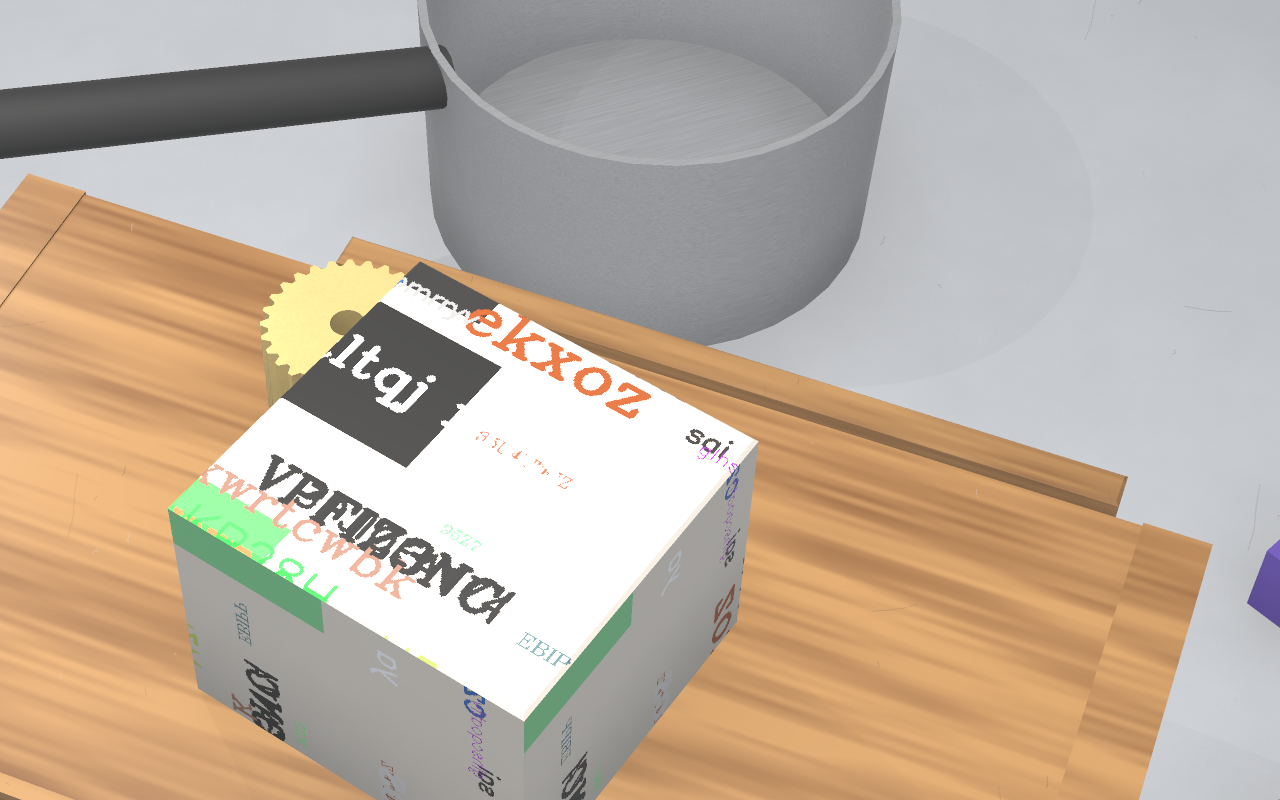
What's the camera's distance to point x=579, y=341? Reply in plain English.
Seen from the camera, point x=579, y=341 lies at a depth of 762 millimeters.
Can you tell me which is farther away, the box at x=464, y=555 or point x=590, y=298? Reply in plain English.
Of the two, the box at x=464, y=555 and point x=590, y=298, the farther is point x=590, y=298.
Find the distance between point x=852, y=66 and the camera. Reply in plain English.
From the look of it, point x=852, y=66 is 946 millimeters from the camera.
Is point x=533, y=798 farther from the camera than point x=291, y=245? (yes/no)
No
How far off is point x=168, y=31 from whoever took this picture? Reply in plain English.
The distance from the camera to point x=168, y=31 is 1001 millimeters.
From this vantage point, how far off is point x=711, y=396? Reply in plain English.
The camera sees point x=711, y=396 at a depth of 579 millimeters.
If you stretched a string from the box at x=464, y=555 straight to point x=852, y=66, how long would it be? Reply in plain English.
The box at x=464, y=555 and point x=852, y=66 are 513 millimeters apart.
